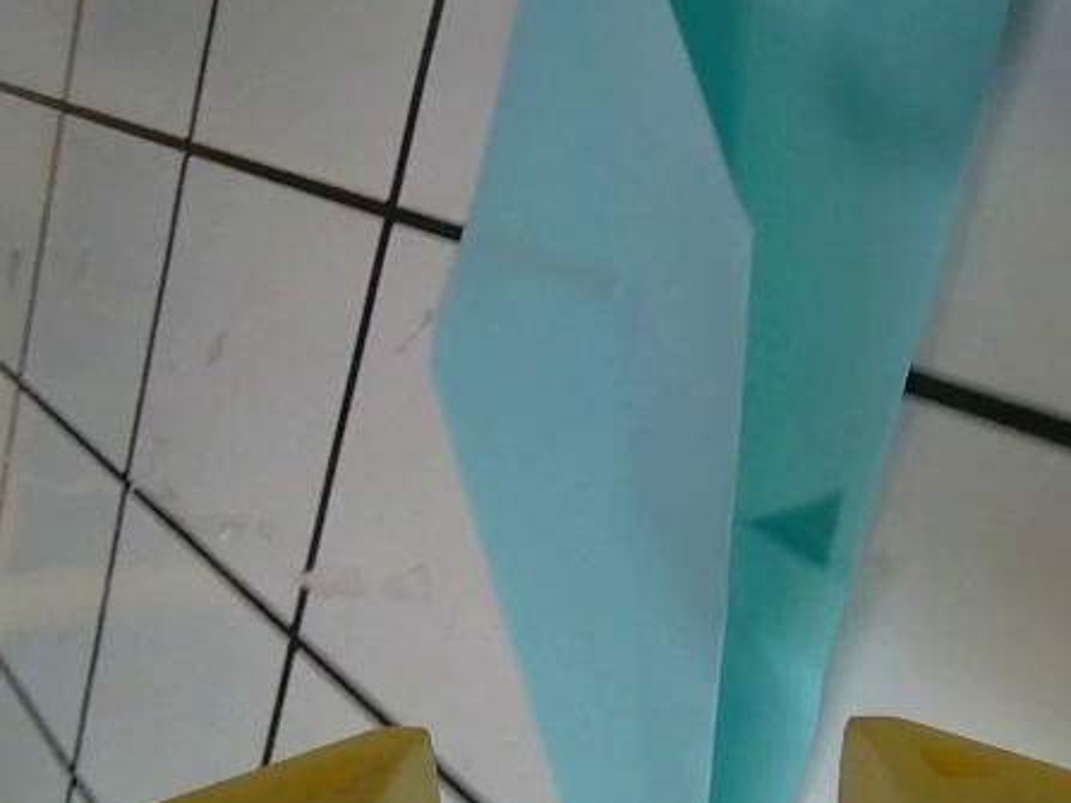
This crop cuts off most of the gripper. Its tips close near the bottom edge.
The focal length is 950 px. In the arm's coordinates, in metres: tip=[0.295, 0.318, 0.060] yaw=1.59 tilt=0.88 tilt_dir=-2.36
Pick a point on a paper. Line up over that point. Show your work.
Paper: at (760, 32)
Where the gripper would land: (855, 707)
Gap right in the picture ≈ -0.005 m
Gap up in the picture ≈ 0.096 m
Picture right, in the arm's axes = (cos(yaw), sin(yaw)) = (cos(1.59), sin(1.59)) = (-0.019, 1.000)
Picture up, in the arm's axes = (-sin(yaw), cos(yaw)) = (-1.000, -0.019)
Move = gap right · picture right + gap up · picture up = -0.005 · (-0.019, 1.000) + 0.096 · (-1.000, -0.019) = (-0.096, -0.007) m
Target = tip + move = (0.295, 0.318) + (-0.096, -0.007) = (0.199, 0.311) m
Distance to move = √((-0.096)² + (-0.007)²) = 0.096 m
Already lined up (within 0.02 m)? 0.096 ≥ 0.02, so no
